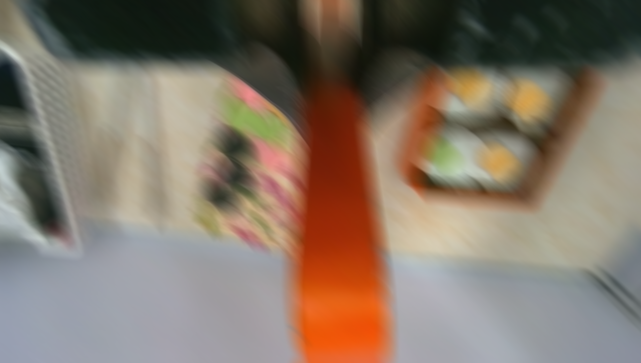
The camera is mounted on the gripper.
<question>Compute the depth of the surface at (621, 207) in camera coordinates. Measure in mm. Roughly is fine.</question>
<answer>around 593 millimeters</answer>
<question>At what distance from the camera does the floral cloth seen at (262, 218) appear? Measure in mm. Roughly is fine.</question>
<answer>around 581 millimeters</answer>
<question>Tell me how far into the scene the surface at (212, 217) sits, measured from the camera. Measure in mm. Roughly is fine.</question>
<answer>around 574 millimeters</answer>
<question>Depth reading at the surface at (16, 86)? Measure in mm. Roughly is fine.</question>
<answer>around 386 millimeters</answer>
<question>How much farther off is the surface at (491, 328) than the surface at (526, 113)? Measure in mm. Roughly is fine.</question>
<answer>around 86 millimeters</answer>
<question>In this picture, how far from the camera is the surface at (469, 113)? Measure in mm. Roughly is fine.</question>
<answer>around 471 millimeters</answer>
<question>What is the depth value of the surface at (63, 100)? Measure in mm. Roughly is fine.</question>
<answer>around 437 millimeters</answer>
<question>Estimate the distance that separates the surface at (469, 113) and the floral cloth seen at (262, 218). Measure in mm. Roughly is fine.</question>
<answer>around 374 millimeters</answer>
